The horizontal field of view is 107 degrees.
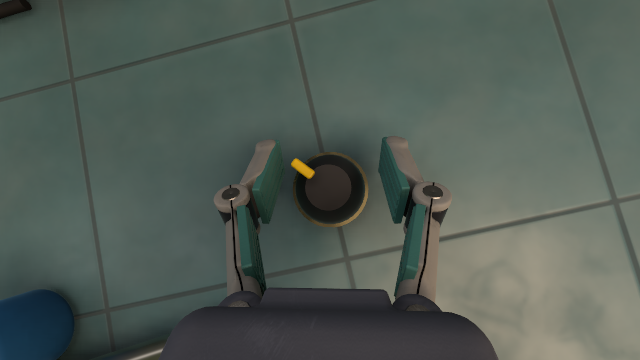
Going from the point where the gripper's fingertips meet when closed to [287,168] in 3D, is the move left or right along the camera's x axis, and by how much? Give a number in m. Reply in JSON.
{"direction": "left", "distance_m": 0.030}

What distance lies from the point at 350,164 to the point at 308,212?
1.37 inches

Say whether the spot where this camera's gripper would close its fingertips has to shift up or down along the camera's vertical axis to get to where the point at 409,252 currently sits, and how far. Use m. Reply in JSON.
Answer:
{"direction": "down", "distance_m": 0.031}

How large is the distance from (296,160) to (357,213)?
6.4 cm

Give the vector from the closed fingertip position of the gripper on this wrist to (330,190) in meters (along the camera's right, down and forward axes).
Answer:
(-0.001, 0.013, -0.012)

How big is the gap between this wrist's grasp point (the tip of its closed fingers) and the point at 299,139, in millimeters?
48

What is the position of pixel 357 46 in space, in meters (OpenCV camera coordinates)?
(0.028, -0.098, 0.175)

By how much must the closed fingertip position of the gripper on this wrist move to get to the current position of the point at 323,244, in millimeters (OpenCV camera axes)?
(-4, 53, 32)

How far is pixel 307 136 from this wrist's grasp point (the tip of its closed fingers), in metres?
0.047

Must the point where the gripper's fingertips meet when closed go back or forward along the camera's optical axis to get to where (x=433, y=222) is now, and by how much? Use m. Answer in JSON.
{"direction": "back", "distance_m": 0.042}

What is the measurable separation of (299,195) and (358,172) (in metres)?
0.036

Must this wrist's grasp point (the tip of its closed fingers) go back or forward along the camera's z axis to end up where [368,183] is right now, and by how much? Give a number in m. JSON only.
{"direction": "forward", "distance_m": 0.032}

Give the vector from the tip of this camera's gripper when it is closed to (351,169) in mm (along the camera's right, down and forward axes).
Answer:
(11, 2, -8)

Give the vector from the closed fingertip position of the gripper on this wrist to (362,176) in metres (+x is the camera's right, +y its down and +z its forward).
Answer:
(0.021, 0.005, 0.018)

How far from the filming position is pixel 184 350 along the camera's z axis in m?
0.048

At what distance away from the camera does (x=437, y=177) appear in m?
0.165

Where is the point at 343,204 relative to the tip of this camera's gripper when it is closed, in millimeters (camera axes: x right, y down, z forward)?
(6, 20, -13)

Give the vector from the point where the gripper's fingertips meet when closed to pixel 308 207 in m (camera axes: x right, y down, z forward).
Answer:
(-0.012, 0.022, -0.009)

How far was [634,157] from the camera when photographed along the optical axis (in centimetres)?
15.7

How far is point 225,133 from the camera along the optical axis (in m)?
0.178
